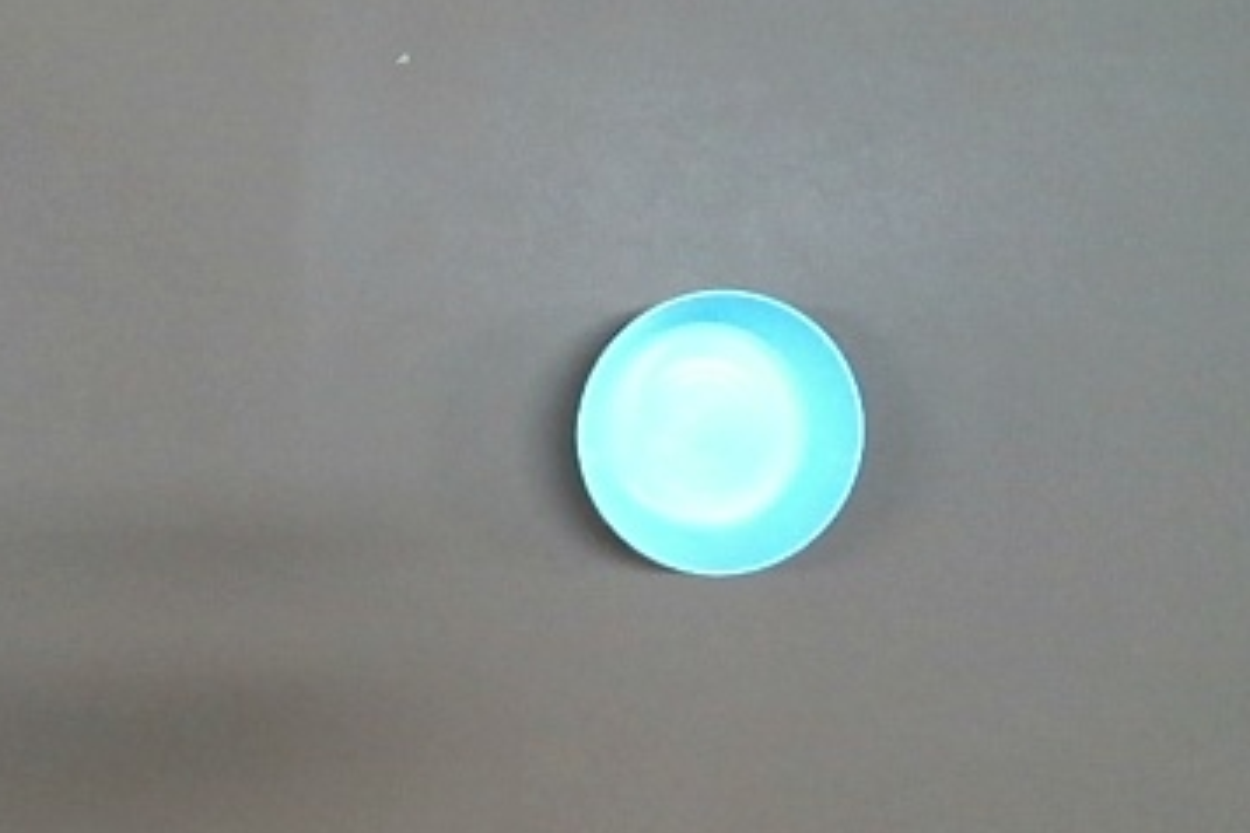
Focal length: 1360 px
With the gripper opened to 70mm, will the blue bowl located at x=719, y=435 fit between the fingers? Reply YES or NO.
Answer:
NO
